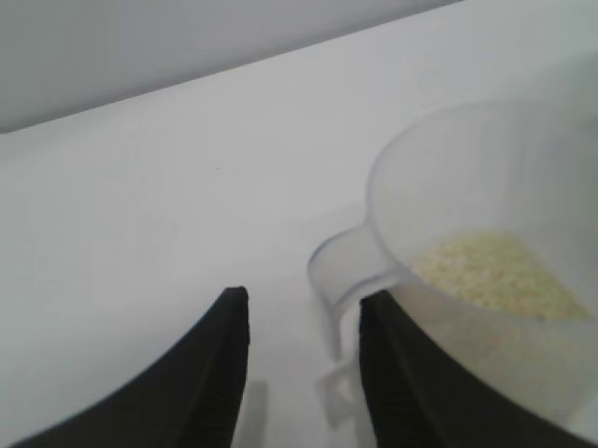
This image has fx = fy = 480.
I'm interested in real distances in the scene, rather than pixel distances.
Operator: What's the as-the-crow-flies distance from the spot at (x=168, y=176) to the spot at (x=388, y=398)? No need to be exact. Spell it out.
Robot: nineteen centimetres
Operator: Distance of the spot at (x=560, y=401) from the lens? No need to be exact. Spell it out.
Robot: fifteen centimetres
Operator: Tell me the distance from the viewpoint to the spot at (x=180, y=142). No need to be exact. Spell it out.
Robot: twenty-eight centimetres
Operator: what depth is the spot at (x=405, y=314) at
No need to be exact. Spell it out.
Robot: ten centimetres
